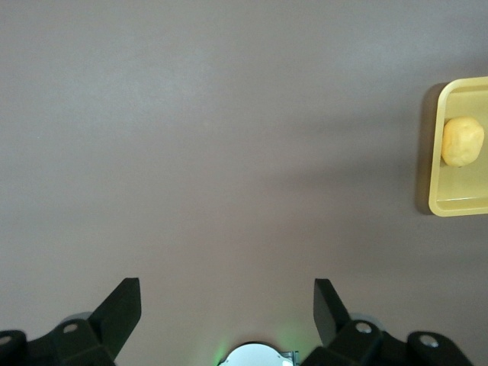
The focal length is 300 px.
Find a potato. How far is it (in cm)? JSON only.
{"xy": [463, 136], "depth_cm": 53.3}
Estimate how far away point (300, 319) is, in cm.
68.2
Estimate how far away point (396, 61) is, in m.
0.53
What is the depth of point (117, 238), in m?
0.63
